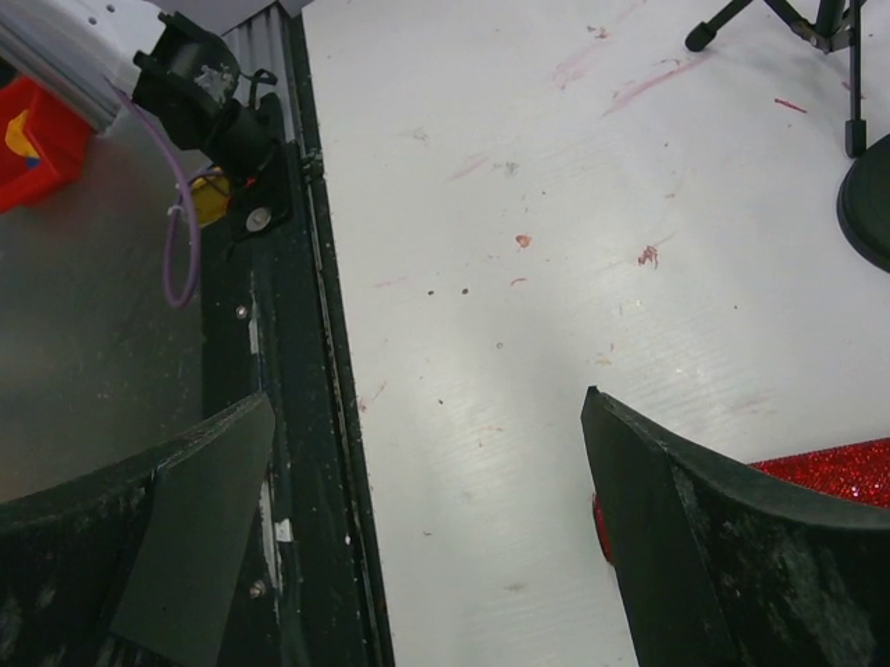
Q: What is the remaining forward travel for the fingers to reach the tripod stand at (836, 31)? In centimetres, please. Number only.
A: 30.3
Q: What side-to-side motion aligns the claw with the tripod stand at (836, 31)? In centimetres, please. Number only. Positive means right.
A: 26.6
